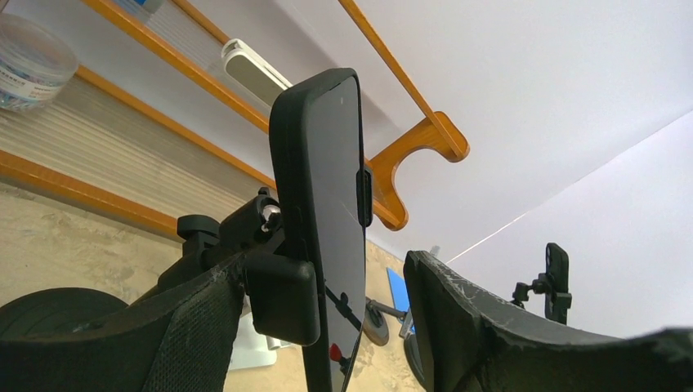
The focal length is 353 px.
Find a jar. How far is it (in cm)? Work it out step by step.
Pixel: (29, 61)
Edge pixels: (40, 25), (40, 106)
Apparent span = 106 - 25 = 81 px
Physical span ≈ 6.7 cm
Depth = focal length * physical span / apparent span = 353 * 6.7 / 81 = 29.2 cm
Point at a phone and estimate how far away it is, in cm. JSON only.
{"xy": [322, 204], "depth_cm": 11.9}
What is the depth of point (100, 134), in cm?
37.3
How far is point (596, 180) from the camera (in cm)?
98.6
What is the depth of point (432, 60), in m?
0.565
